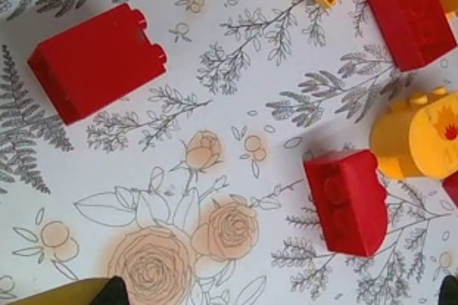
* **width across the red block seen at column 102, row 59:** 31 mm
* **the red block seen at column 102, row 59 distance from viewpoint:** 216 mm
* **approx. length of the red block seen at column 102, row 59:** 46 mm
